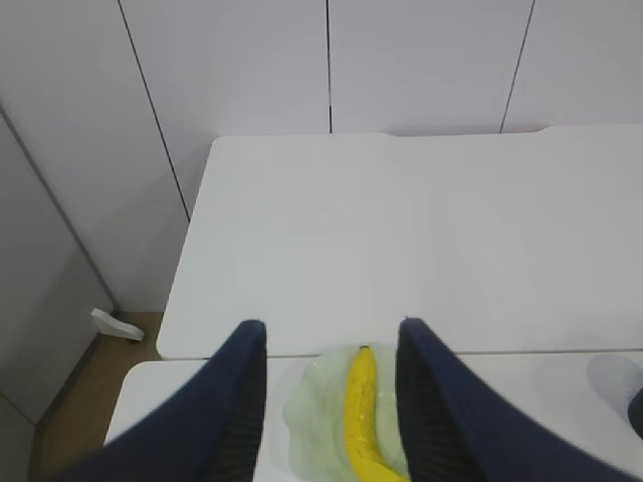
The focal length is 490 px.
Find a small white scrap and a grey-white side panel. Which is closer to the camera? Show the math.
Small white scrap: pixel (116, 324), depth ≈ 161.7 cm
Grey-white side panel: pixel (50, 261), depth ≈ 138.2 cm
Comparison: 138.2 < 161.7
Closer to the camera: grey-white side panel
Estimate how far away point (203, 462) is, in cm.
6.6
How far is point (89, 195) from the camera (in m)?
1.329
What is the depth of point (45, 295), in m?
1.378
